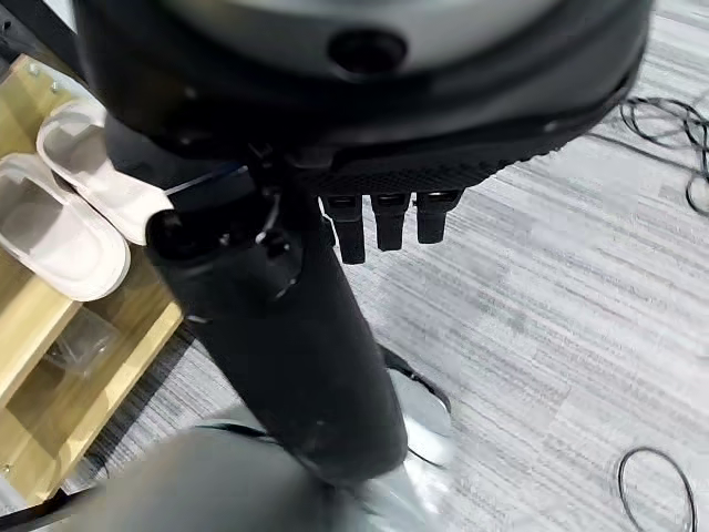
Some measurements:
Estimate the camera's range to point (135, 399). Measure in centimetres. Say it as you would aloud.
sixty-seven centimetres
Give me the range from the camera to point (123, 439). Measure in centimetres. Say it as you would aloud.
sixty-six centimetres
What's farther from the viewpoint: point (115, 489) or point (476, 401)?
point (476, 401)
Quick sanity check: point (243, 345) more than 3 centimetres out from the camera? (Y/N)
Y
If you stretched a string from point (628, 237) straight to point (243, 345), how long would it be, in centimetres? Say it as you would aloud.
seventy-five centimetres
